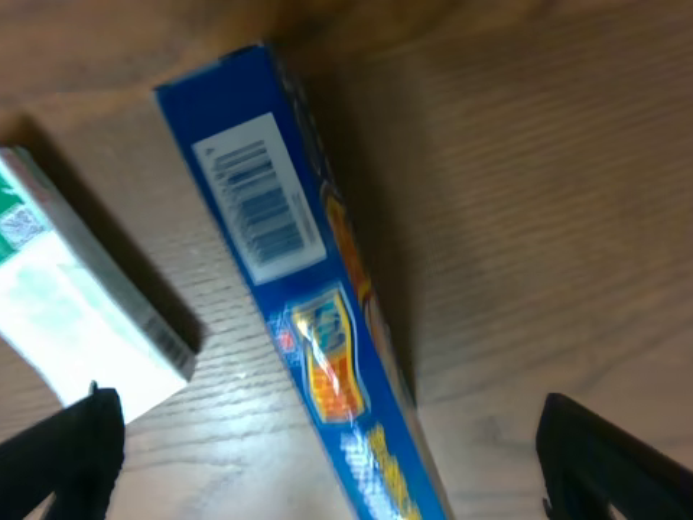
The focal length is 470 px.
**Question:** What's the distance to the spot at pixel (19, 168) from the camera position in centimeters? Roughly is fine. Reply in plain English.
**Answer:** It's 18 cm away.

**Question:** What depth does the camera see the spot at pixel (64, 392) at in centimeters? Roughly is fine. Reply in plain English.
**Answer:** Approximately 19 cm.

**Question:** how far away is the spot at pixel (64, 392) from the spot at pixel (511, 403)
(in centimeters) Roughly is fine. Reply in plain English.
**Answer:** Estimated: 21 cm.

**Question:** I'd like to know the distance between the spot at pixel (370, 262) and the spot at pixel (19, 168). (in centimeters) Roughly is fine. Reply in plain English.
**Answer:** I get 15 cm.

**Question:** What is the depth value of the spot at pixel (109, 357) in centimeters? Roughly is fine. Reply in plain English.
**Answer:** Depth: 19 cm.

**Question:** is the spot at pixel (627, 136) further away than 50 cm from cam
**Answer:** No

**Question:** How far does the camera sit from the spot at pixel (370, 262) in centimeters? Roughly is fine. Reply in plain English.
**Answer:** The depth is 22 cm.

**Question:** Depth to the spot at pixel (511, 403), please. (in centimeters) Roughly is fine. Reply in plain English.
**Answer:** The depth is 24 cm.

